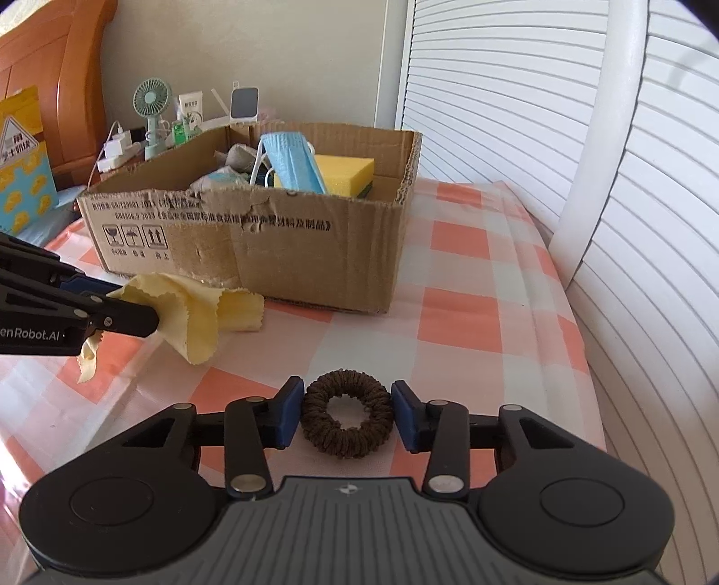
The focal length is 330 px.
The surface at (282, 313) is at a depth of 0.215 m.
Looking at the surface at (211, 118) and the surface at (437, 560), the camera sits closer to the surface at (437, 560).
The surface at (142, 216) and the surface at (210, 89) differ in depth, and the closer of them is the surface at (142, 216).
Measured from the camera, the closer of the surface at (341, 57) and the surface at (234, 102) is the surface at (234, 102).
The surface at (234, 102) and the surface at (437, 560) are 0.819 m apart.
